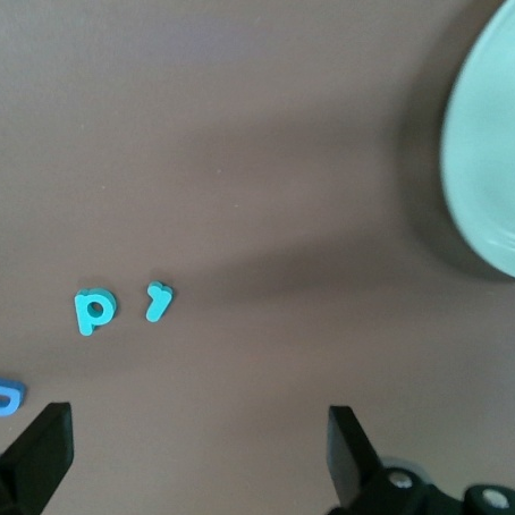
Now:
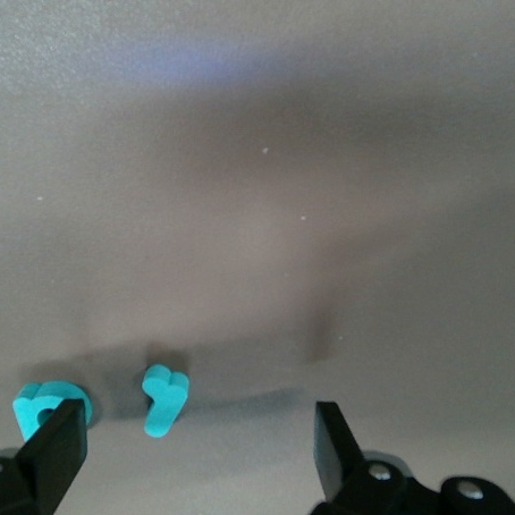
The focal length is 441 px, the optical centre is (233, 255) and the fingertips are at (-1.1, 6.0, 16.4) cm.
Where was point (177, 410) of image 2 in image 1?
[165, 305]
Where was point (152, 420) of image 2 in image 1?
[151, 311]
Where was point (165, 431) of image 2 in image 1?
[157, 318]
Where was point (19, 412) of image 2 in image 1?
[78, 303]
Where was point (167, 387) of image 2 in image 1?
[161, 291]
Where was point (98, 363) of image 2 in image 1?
[122, 277]
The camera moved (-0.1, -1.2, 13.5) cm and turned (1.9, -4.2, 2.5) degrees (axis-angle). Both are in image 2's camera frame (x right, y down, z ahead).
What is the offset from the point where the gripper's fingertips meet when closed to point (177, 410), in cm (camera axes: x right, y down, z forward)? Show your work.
Same point in image 1: (165, 305)
Lens distortion: small
With the camera's turn undone = (165, 305) rotated by (-1.9, 4.2, -2.5) degrees = (200, 322)
Parallax in y = 322 − 410 = -88 px
Pixels from centre = 322 − 255 = 67 px
Depth = (focal length × move down − pixels from centre × move ahead) ÷ parallax = (441 × (-1.2) − 67 × 13.5) ÷ (-88) = (-529.2 − 904.5) ÷ (-88) = -1433.7 ÷ (-88) = 16.3 cm
Right of the camera = (x − centre x) × depth ÷ focal length = (177 − 233) × 16.3 ÷ 441 = -2.1 cm
Down from the camera = (y − centre y) × depth ÷ focal length = (410 − 255) × 16.3 ÷ 441 = 5.7 cm
Offset = (right, down, depth) − fingertips = (-2.1, 5.7, 16.3) − (-1.1, 6.0, 16.4) = (-1.0, -0.3, -0.1) cm
Would closing now pinch that exact spot? yes
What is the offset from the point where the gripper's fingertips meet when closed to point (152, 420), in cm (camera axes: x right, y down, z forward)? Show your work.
Same point in image 1: (151, 311)
Lens distortion: small
With the camera's turn undone = (151, 311) rotated by (-1.9, 4.2, -2.5) degrees = (187, 328)
Parallax in y = 328 − 420 = -92 px
Pixels from centre = 328 − 255 = 73 px
Depth = (focal length × move down − pixels from centre × move ahead) ÷ parallax = (441 × (-1.2) − 73 × 13.5) ÷ (-92) = (-529.2 − 985.5) ÷ (-92) = -1514.7 ÷ (-92) = 16.5 cm
Right of the camera = (x − centre x) × depth ÷ focal length = (152 − 233) × 16.5 ÷ 441 = -3.0 cm
Down from the camera = (y − centre y) × depth ÷ focal length = (420 − 255) × 16.5 ÷ 441 = 6.2 cm
Offset = (right, down, depth) − fingertips = (-3.0, 6.2, 16.5) − (-1.1, 6.0, 16.4) = (-1.9, 0.2, 0.1) cm
Would closing now pinch that exact spot? yes
